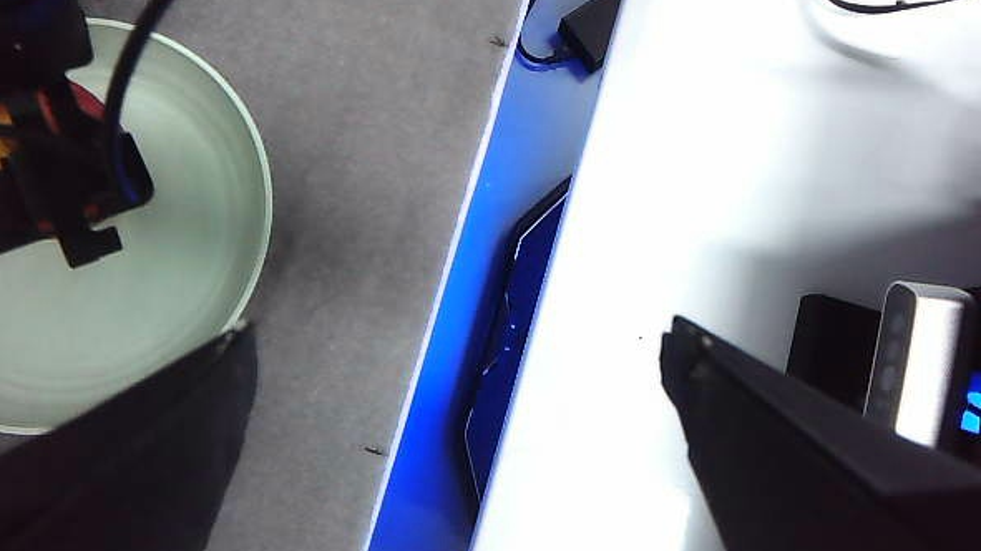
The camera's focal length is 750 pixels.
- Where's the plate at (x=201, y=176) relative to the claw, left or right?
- I'd say left.
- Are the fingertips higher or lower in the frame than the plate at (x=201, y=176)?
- In the frame, the fingertips appear lower than the plate at (x=201, y=176).
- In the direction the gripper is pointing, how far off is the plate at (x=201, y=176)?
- 24.5 cm.
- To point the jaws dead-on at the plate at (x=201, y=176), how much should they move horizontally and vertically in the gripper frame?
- You'd move 13.2 cm left and 5.5 cm down.
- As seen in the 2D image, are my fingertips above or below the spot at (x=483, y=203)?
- In the 2D image, the fingertips are below the spot at (x=483, y=203).
